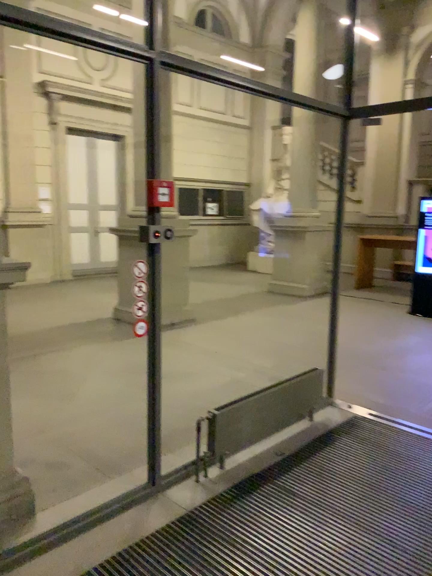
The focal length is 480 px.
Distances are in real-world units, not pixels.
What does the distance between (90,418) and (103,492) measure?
3.41 ft

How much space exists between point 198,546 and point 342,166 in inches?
111

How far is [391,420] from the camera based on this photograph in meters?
3.68

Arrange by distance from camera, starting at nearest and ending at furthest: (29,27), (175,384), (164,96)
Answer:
1. (29,27)
2. (164,96)
3. (175,384)

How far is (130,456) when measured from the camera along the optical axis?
304 centimetres

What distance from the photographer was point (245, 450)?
3.10 m

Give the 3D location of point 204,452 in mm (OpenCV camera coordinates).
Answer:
(-61, 1009, 2826)

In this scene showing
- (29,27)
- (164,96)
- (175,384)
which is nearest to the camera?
(29,27)

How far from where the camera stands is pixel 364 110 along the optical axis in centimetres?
362

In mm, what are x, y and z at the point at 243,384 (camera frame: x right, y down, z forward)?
(267, 984, 4562)

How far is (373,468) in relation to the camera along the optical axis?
2992mm

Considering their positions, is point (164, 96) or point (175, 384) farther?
point (175, 384)

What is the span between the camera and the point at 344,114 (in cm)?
362

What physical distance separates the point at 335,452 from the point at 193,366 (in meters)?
1.91

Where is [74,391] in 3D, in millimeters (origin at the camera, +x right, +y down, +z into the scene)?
(-1213, 946, 4113)

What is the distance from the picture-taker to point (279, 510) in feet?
8.34

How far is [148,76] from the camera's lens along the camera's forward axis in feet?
7.78

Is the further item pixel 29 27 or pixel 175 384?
pixel 175 384

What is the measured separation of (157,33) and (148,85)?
255 mm

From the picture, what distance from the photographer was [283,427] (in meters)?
3.44

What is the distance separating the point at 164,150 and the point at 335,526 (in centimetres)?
211

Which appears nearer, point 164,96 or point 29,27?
point 29,27

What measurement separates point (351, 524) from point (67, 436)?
190cm
